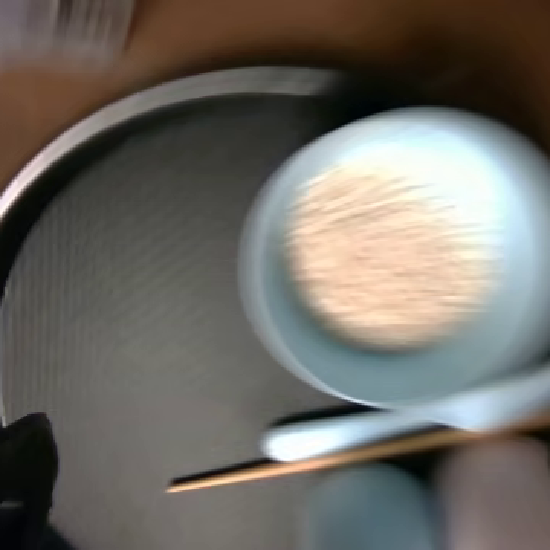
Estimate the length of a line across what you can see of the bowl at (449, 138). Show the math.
Actual size ~ 13.4 cm
Opposite edges: (360, 121), (461, 390)
Size in the image = sqrt((461 - 360)**2 + (390 - 121)**2) = 287 px
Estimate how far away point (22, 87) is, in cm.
23.6
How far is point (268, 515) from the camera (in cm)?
29.0
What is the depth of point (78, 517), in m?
0.303
